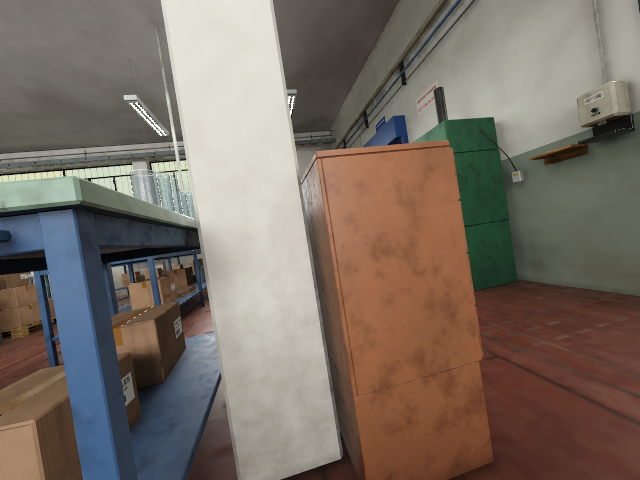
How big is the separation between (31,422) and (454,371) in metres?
0.945

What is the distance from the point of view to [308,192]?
2.755 ft

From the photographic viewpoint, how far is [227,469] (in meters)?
0.869

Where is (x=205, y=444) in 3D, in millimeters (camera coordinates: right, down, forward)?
(-445, 795, 999)

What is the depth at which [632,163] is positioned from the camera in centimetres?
167.6

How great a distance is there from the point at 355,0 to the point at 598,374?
15.430 ft

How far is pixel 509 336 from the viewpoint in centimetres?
146.9

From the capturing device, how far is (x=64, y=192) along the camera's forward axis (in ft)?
1.019

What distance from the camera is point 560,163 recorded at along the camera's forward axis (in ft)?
6.789

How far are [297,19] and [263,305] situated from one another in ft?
14.890

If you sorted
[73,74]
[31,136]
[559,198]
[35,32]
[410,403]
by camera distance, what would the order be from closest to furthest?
[410,403]
[559,198]
[35,32]
[73,74]
[31,136]

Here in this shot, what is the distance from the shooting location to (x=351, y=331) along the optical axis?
67.2 centimetres

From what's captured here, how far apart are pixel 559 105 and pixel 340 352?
8.583 ft

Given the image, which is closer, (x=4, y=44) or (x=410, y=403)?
(x=410, y=403)

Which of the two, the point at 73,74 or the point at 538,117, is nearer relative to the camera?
the point at 538,117

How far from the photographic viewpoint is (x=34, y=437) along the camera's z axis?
0.466 m

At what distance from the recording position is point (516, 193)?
8.072 ft

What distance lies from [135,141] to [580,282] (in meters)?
8.810

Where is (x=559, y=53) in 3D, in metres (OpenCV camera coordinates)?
(1.831, -1.426, 1.965)

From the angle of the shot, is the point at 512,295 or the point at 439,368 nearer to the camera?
the point at 439,368

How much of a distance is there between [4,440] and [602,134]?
2.881 metres

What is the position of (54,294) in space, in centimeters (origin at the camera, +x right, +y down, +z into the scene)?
(-33.4, 6.9, 32.3)

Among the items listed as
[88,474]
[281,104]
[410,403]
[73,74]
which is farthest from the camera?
[73,74]
